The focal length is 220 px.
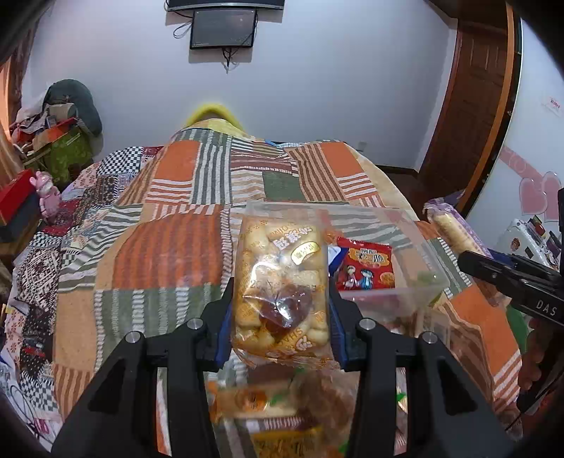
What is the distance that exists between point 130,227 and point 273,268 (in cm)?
38.4

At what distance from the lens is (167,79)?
3.357 feet

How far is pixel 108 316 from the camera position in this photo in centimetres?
20.1

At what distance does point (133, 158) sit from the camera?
2.417 feet

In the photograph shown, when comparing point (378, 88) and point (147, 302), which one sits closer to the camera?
point (147, 302)

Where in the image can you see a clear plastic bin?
(423, 282)

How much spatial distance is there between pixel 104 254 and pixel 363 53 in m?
1.901

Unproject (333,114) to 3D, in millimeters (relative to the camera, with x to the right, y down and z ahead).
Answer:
(403, -905, 1531)

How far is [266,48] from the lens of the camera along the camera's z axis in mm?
1066

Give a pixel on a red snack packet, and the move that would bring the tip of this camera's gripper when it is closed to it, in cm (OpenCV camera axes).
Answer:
(365, 264), offset (11.5, 1.6, 15.3)

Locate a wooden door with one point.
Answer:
(472, 106)

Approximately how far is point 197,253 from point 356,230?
278 millimetres

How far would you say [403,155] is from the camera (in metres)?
1.988

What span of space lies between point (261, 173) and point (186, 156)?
0.242 m

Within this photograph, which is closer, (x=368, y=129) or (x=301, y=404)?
(x=301, y=404)

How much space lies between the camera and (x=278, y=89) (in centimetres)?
130.1

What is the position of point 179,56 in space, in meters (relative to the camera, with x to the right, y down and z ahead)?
(-0.662, -1.104, 0.941)

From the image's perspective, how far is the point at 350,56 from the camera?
119.2 centimetres

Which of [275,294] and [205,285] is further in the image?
[205,285]

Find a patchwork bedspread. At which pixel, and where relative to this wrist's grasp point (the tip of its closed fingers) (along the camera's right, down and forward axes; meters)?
(169, 247), offset (-0.166, -0.007, 0.157)

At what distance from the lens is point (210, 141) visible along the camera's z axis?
0.659 m

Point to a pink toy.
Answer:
(46,197)
